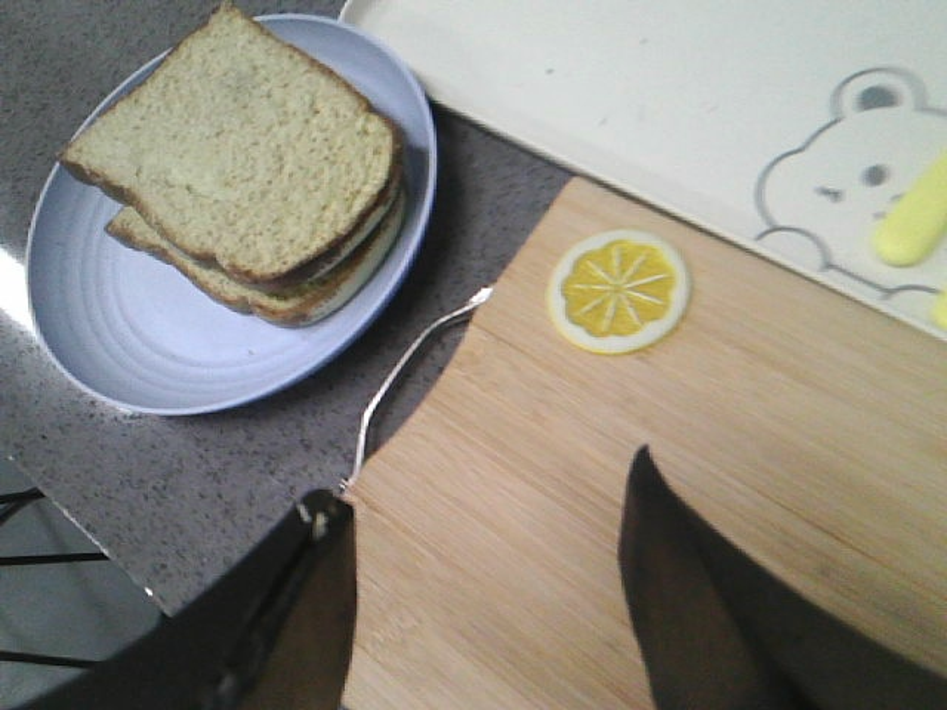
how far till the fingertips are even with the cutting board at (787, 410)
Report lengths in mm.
154 mm

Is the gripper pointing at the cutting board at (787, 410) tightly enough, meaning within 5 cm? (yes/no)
no

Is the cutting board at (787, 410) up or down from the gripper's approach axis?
down

